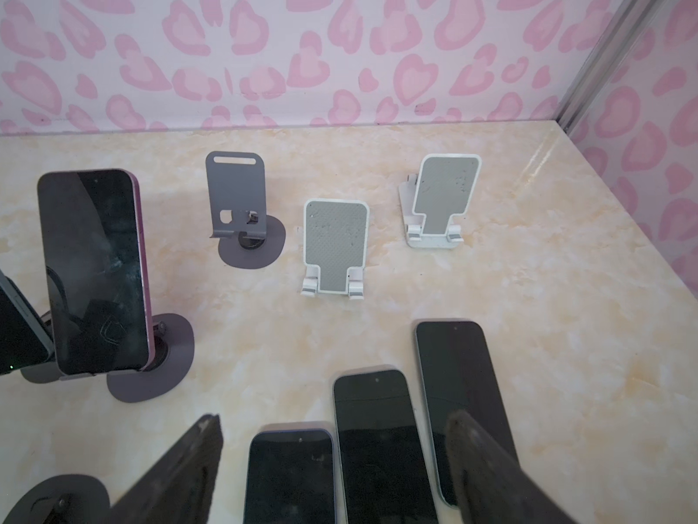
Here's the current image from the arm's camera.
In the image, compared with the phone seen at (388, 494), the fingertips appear higher.
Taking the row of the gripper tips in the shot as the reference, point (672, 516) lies below it.
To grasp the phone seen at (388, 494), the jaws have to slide right.
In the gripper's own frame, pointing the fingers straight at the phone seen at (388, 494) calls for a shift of 4.7 centimeters right and 17.3 centimeters down.
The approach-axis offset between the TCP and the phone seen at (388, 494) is 7.0 centimeters.
